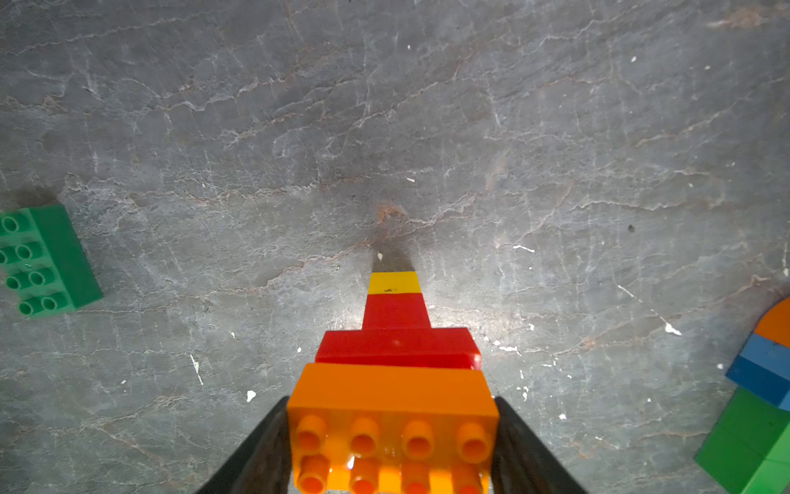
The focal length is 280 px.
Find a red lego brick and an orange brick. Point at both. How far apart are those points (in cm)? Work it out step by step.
Red lego brick: pixel (432, 347), depth ~ 11.0 cm
Orange brick: pixel (412, 420), depth ~ 8.1 cm
Gap in the image plane ~ 1.4 cm
Depth gap = 11.0 - 8.1 = 2.9 cm
Total distance = sqrt(gap in the image plane**2 + depth gap**2) = sqrt(1.4**2 + 2.9**2) = 3.2 cm
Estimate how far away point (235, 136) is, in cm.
17.4
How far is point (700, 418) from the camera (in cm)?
22.9
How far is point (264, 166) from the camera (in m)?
0.178
